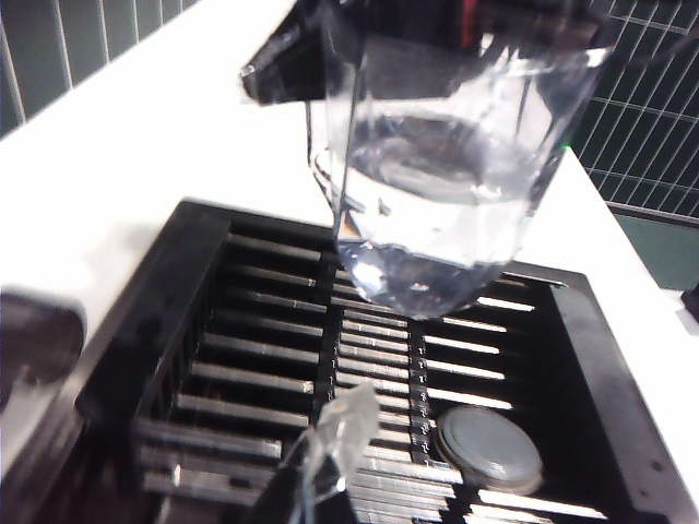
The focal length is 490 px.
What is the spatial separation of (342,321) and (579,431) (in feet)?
0.719

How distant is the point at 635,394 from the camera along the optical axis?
14.70 inches

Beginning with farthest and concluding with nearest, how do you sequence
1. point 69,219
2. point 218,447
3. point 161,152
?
point 161,152 > point 69,219 > point 218,447

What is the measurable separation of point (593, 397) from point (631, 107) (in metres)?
2.213

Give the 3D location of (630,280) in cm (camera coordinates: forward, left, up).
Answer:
(50.9, -27.8, -1.7)

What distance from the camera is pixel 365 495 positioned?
31.8 cm

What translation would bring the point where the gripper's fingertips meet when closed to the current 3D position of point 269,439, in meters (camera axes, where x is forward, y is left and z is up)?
(0.278, 0.058, -0.094)

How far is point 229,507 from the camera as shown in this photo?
12.93 inches

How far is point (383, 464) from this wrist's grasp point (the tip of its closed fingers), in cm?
23.0

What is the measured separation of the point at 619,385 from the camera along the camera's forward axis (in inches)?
14.86

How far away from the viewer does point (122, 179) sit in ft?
1.567

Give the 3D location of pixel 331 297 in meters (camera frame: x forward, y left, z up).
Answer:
(0.472, 0.026, -0.033)

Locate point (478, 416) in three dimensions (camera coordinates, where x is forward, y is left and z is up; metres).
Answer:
(0.405, -0.098, -0.125)

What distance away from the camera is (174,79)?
0.679m

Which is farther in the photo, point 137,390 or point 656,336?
point 656,336

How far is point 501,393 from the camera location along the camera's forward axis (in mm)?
450

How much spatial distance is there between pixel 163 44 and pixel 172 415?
497mm

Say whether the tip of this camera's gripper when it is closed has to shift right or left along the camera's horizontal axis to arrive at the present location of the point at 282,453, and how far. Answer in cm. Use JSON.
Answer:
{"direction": "left", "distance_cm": 3.7}

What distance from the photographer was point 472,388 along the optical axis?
17.98 inches

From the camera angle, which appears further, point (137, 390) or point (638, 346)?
point (638, 346)

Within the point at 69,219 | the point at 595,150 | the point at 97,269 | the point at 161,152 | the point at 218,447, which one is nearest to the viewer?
the point at 218,447

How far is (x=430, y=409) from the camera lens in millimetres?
418

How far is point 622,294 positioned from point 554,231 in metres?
0.103

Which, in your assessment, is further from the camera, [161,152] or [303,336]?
[161,152]

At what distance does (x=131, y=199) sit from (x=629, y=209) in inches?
101.89

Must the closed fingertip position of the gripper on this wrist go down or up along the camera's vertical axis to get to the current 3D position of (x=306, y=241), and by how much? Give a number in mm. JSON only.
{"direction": "up", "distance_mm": 58}

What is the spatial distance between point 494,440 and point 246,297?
25.0cm
